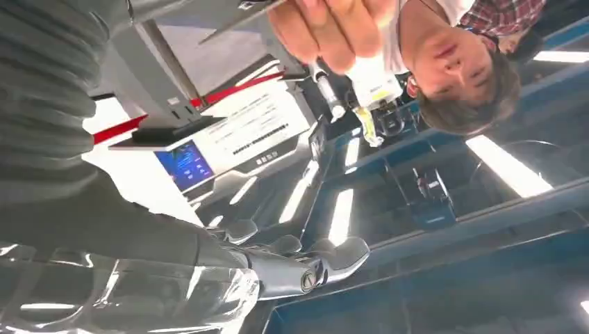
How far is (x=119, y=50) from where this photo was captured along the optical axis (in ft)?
4.044

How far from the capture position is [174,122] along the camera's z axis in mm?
1397
